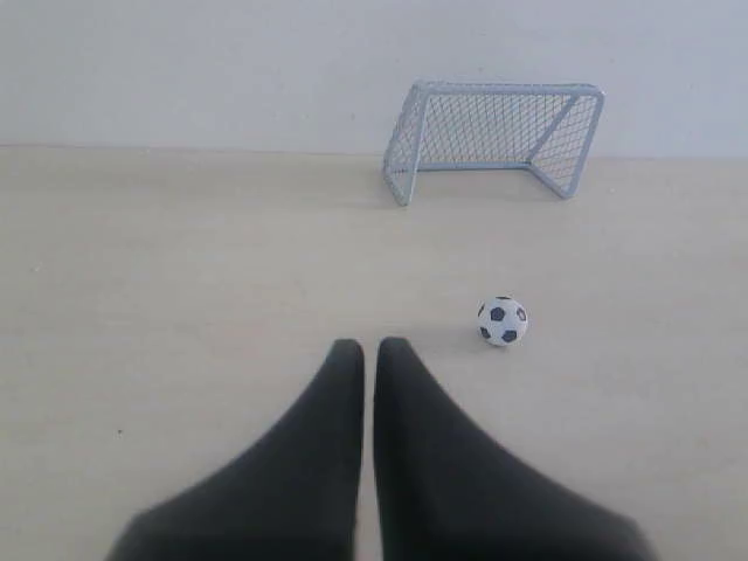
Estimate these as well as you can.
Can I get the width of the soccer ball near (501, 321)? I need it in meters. Somewhere near 0.036 meters.
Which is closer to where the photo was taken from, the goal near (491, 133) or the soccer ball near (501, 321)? The soccer ball, by the look of it.
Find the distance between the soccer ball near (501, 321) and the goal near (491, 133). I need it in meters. Around 0.353 meters, point to point.
